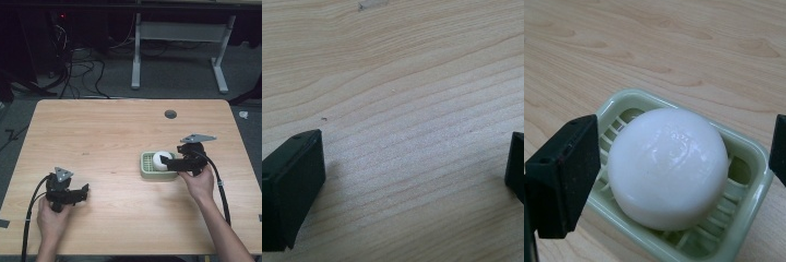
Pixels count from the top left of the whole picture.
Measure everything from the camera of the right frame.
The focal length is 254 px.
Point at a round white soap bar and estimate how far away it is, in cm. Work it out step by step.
Position in the image: (669, 167)
Edges: (639, 223), (695, 113)
Size in the image = √((695 - 639)² + (223 - 113)²) = 123 px
True size ≈ 6.6 cm
Depth = focal length · true size / size in the image = 254 · 6.6 / 123 = 13.6 cm
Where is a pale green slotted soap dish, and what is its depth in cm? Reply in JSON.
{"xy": [750, 157], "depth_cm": 14.9}
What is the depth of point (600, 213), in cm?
14.0
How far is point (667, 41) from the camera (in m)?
0.264
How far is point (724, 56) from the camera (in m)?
0.240
